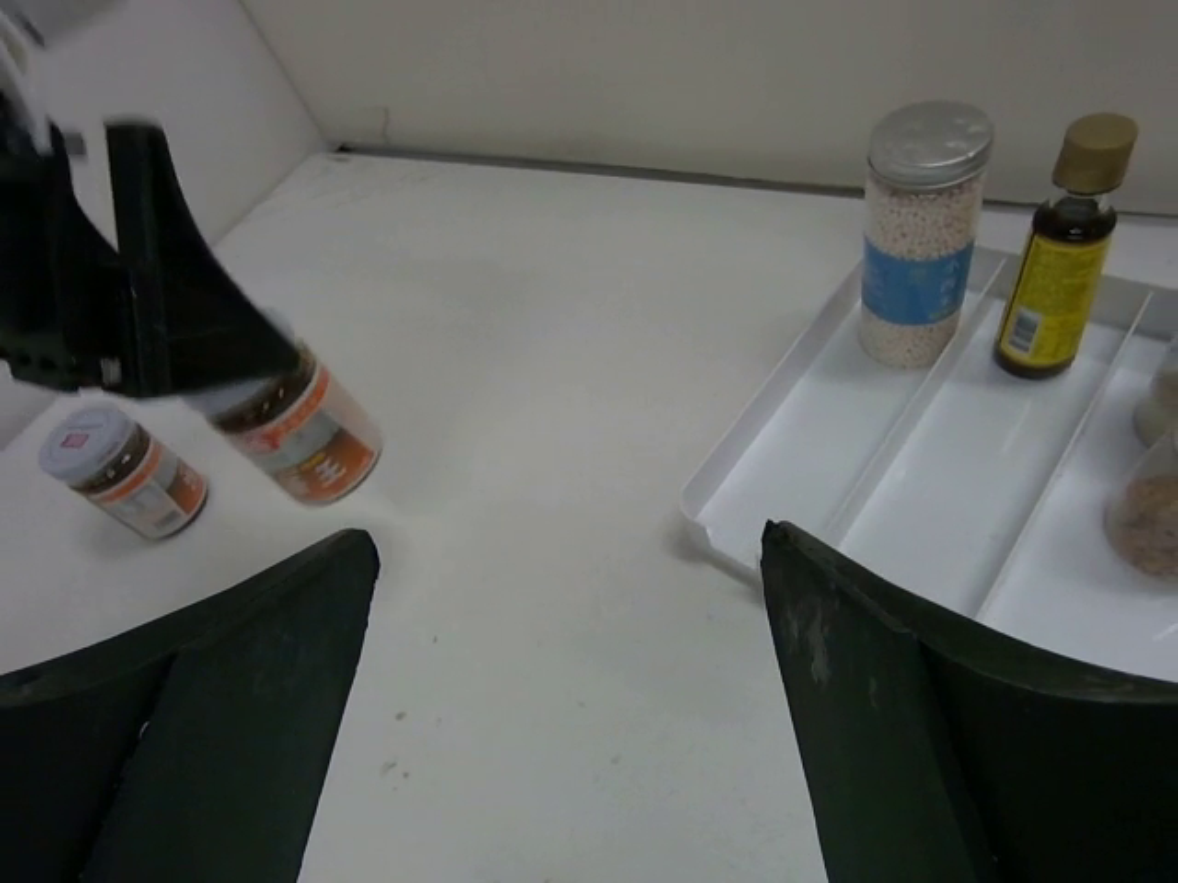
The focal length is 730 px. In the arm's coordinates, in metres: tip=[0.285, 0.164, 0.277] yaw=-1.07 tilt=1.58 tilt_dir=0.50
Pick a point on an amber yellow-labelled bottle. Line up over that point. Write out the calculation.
Amber yellow-labelled bottle: pixel (1053, 295)
Going straight down, the gripper lands at: (721, 833)
Gap right in the picture ≈ 0.215 m
Gap up in the picture ≈ 0.228 m
Picture right, in the arm's axes = (cos(yaw), sin(yaw)) = (cos(-1.07), sin(-1.07)) = (0.480, -0.877)
Picture up, in the arm's axes = (-sin(yaw), cos(yaw)) = (0.877, 0.480)
Move = gap right · picture right + gap up · picture up = 0.215 · (0.480, -0.877) + 0.228 · (0.877, 0.480) = (0.303, -0.079) m
Goal = tip + move = (0.285, 0.164) + (0.303, -0.079) = (0.588, 0.085) m
Distance to move = √(0.303² + (-0.079)²) = 0.313 m
Already lined up (within 0.02 m)? 0.313 ≥ 0.02, so no
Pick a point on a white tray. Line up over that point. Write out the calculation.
White tray: pixel (959, 477)
Going straight down, the gripper lands at: (721, 833)
Gap right in the picture ≈ 0.157 m
Gap up in the picture ≈ 0.170 m
Picture right, in the arm's axes = (cos(yaw), sin(yaw)) = (cos(-1.07), sin(-1.07)) = (0.480, -0.877)
Picture up, in the arm's axes = (-sin(yaw), cos(yaw)) = (0.877, 0.480)
Move = gap right · picture right + gap up · picture up = 0.157 · (0.480, -0.877) + 0.170 · (0.877, 0.480) = (0.224, -0.056) m
Goal = tip + move = (0.285, 0.164) + (0.224, -0.056) = (0.509, 0.108) m
Distance to move = √(0.224² + (-0.056)²) = 0.231 m
Already lined up (within 0.02 m)? 0.231 ≥ 0.02, so no
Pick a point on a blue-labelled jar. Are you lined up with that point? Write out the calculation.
Blue-labelled jar: pixel (930, 146)
Going straight down, the gripper lands at: (721, 833)
Gap right in the picture ≈ 0.155 m
Gap up in the picture ≈ 0.261 m
Picture right, in the arm's axes = (cos(yaw), sin(yaw)) = (cos(-1.07), sin(-1.07)) = (0.480, -0.877)
Picture up, in the arm's axes = (-sin(yaw), cos(yaw)) = (0.877, 0.480)
Move = gap right · picture right + gap up · picture up = 0.155 · (0.480, -0.877) + 0.261 · (0.877, 0.480) = (0.303, -0.011) m
Goal = tip + move = (0.285, 0.164) + (0.303, -0.011) = (0.588, 0.153) m
Distance to move = √(0.303² + (-0.011)²) = 0.303 m
Lined up (within 0.02 m)? 0.303 ≥ 0.02, so no
